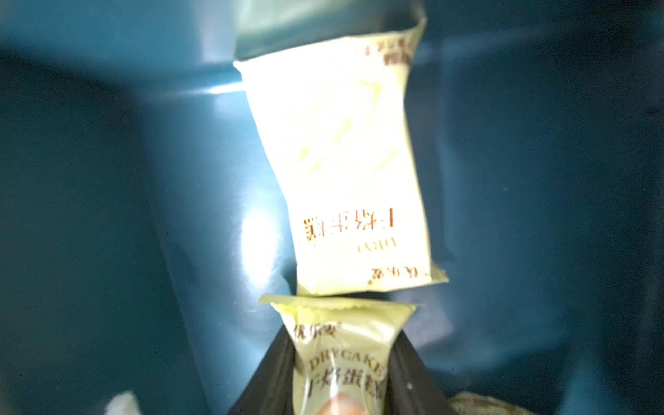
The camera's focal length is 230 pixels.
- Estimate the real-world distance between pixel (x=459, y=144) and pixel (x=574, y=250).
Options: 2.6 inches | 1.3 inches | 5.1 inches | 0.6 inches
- 2.6 inches
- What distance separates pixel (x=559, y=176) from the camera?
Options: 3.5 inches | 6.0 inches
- 3.5 inches
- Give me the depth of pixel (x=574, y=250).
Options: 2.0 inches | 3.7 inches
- 3.7 inches
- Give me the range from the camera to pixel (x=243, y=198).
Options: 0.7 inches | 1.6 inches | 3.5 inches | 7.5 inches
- 3.5 inches
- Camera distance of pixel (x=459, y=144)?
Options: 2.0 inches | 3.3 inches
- 3.3 inches
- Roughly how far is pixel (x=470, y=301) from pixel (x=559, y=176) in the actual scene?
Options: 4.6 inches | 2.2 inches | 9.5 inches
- 2.2 inches
